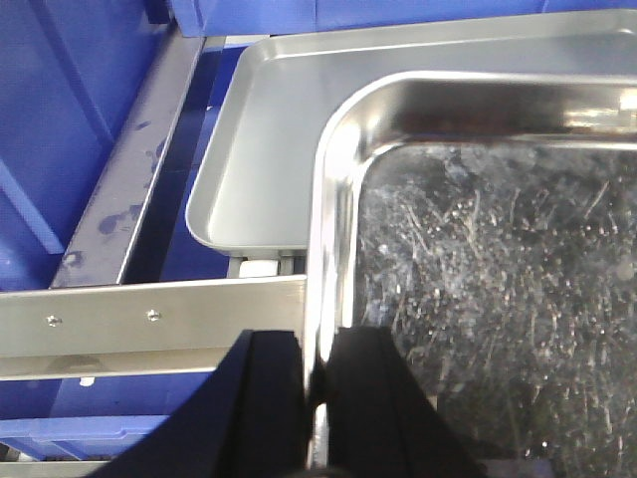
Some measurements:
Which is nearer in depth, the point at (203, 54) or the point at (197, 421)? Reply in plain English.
Looking at the point at (203, 54) and the point at (197, 421), the camera sits closer to the point at (197, 421).
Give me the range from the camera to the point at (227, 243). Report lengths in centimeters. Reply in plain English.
From the viewpoint of this photo, the point at (227, 243) is 31.3 cm away.
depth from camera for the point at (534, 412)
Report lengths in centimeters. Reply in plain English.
From the viewpoint of this photo, the point at (534, 412) is 15.8 cm away.
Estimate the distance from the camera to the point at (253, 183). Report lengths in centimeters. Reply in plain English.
The distance between the camera and the point at (253, 183) comes out to 35.6 cm.
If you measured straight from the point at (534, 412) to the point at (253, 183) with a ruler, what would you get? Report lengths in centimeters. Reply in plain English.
The vector from the point at (534, 412) to the point at (253, 183) has a length of 24.3 cm.
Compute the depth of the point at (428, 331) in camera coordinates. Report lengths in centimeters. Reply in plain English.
The z-distance from the camera to the point at (428, 331) is 16.5 cm.
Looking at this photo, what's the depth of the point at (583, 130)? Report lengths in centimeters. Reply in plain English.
In this image, the depth of the point at (583, 130) is roughly 18.9 cm.
